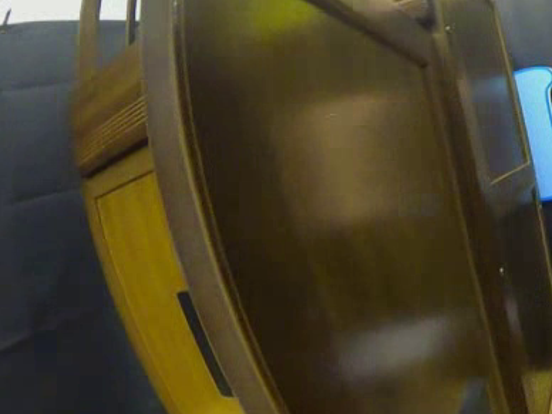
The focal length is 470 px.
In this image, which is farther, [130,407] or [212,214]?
[130,407]

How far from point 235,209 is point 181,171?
0.019 m

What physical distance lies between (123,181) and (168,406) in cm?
33.8

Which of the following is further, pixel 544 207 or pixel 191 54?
pixel 544 207

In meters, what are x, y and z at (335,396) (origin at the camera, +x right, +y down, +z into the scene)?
(0.015, 0.066, 0.131)

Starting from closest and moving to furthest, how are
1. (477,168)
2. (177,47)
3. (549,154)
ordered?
(177,47), (477,168), (549,154)

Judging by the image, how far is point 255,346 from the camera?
0.372 feet

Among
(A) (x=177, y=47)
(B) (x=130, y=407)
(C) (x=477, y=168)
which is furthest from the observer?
(B) (x=130, y=407)

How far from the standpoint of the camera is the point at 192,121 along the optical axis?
11.0cm

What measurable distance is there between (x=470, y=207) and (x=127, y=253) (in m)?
0.416

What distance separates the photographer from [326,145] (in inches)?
6.52

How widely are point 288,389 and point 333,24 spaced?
0.159 m

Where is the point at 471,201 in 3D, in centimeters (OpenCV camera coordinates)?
(14.2, -0.6, 31.1)

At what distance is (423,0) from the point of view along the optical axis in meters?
0.300

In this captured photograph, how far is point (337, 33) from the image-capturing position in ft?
0.612

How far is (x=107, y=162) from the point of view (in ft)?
1.774

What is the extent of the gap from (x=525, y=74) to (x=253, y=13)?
0.824 m

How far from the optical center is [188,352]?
523 millimetres

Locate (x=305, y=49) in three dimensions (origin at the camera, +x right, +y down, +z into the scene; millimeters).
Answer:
(6, -65, 160)

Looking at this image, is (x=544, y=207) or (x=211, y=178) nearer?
(x=211, y=178)

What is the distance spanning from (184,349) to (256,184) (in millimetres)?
459

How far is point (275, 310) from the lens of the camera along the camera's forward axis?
12.2 centimetres

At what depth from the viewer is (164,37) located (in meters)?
0.108
